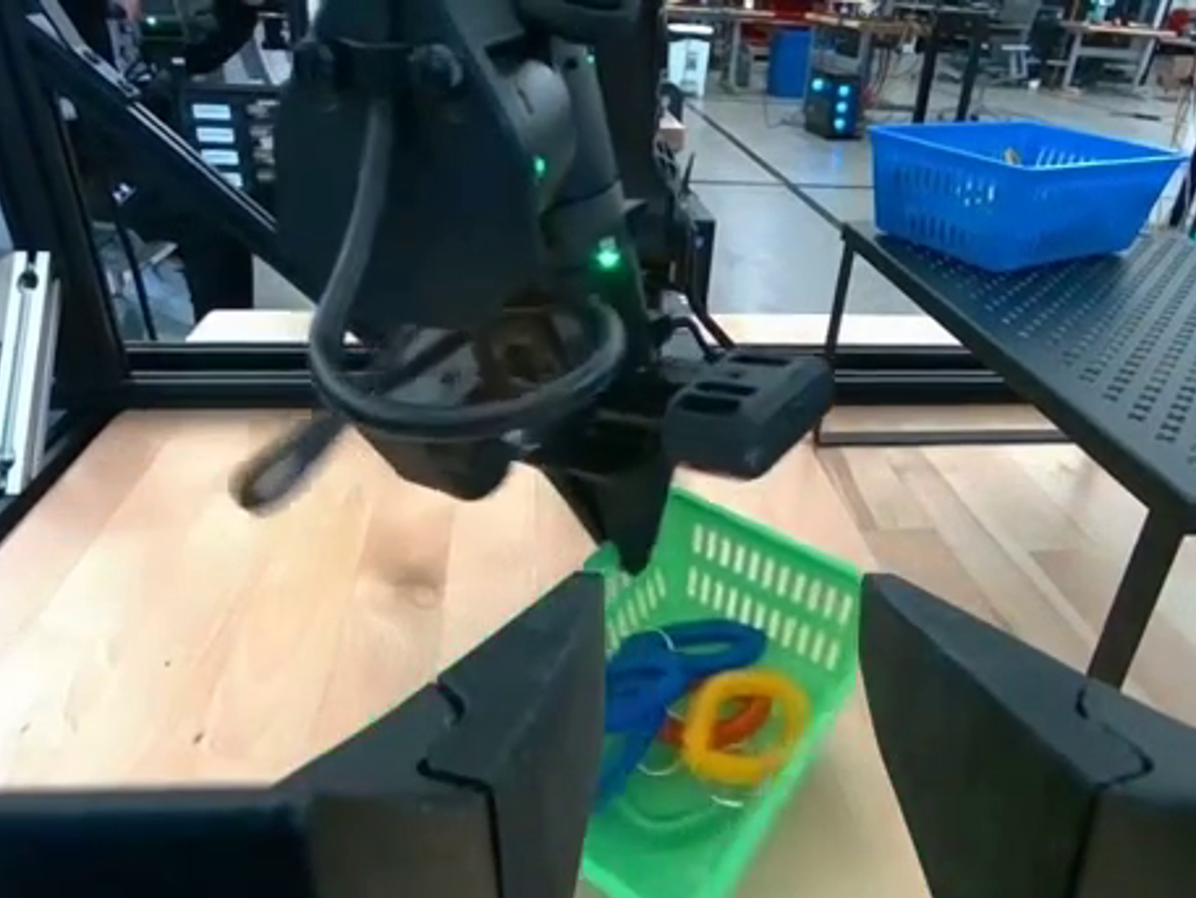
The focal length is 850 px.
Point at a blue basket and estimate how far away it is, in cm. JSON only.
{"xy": [1019, 195], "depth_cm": 42.4}
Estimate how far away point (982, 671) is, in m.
0.08
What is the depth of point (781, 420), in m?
0.26
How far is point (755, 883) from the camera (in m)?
0.31
